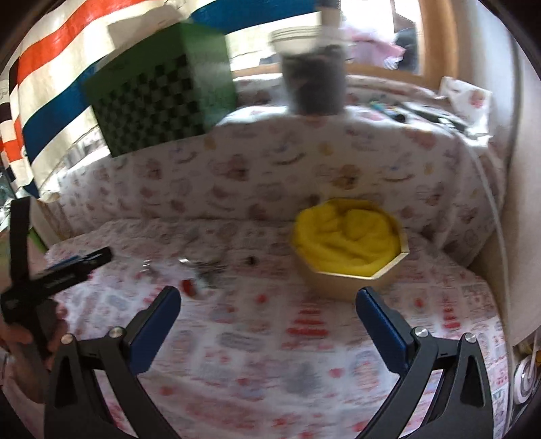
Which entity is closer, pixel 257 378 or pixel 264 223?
pixel 257 378

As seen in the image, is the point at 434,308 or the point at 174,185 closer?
the point at 434,308

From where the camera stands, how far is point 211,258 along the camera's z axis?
0.257 metres

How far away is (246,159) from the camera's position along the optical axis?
23.5 cm

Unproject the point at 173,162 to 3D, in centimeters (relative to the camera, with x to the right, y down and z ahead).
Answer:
(-13.0, -9.0, 25.1)

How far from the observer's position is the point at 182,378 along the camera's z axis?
0.468 ft

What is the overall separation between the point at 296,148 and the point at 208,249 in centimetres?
17.1

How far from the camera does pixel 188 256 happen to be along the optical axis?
26.3 cm

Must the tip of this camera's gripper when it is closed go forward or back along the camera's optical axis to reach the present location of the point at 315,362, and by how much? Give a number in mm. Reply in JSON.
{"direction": "forward", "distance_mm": 20}

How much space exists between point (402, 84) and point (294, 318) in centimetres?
36.2

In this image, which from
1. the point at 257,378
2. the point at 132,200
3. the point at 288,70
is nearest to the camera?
the point at 257,378

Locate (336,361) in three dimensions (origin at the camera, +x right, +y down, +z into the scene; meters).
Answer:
(0.059, 0.116, 0.146)

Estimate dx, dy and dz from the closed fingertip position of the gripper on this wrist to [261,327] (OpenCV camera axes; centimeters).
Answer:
(-0.8, 5.8, 5.3)

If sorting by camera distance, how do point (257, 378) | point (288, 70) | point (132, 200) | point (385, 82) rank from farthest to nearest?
point (132, 200), point (385, 82), point (288, 70), point (257, 378)

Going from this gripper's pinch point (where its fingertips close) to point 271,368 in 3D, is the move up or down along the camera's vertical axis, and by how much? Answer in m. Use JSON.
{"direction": "down", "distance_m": 0.086}

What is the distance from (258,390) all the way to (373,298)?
0.128 meters

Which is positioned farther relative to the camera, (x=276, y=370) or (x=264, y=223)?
(x=264, y=223)

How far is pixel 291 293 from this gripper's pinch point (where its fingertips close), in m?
0.087

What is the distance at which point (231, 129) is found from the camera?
8.32 inches

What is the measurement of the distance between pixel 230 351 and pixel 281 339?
1.93 inches

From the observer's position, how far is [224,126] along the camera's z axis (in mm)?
211

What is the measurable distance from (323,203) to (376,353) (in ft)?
0.579

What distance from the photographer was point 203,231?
296 millimetres

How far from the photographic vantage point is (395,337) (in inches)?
2.41

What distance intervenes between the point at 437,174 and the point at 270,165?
214mm

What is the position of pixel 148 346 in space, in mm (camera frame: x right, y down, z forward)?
(-49, 49, 64)

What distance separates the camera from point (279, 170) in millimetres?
239
